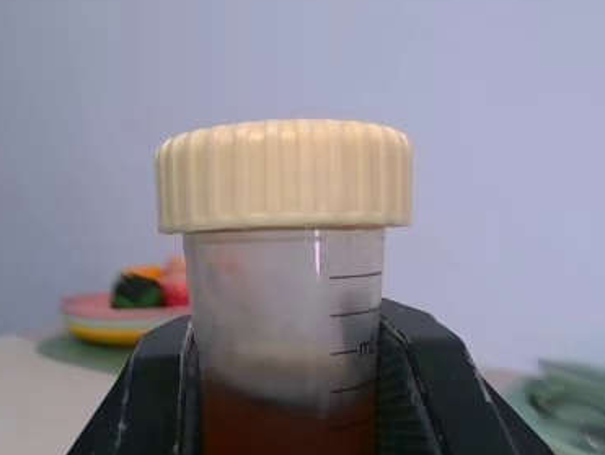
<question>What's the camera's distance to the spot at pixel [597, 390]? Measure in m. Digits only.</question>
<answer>0.418</answer>
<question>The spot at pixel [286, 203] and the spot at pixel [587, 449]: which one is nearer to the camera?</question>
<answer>spot at pixel [286, 203]</answer>
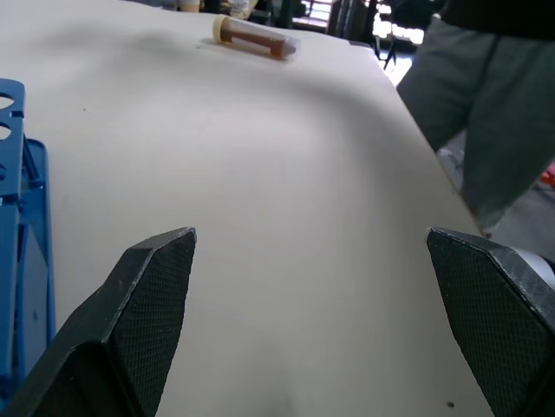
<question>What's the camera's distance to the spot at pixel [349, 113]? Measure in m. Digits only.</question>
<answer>0.343</answer>
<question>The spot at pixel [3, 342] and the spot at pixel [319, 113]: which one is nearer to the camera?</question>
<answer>spot at pixel [3, 342]</answer>
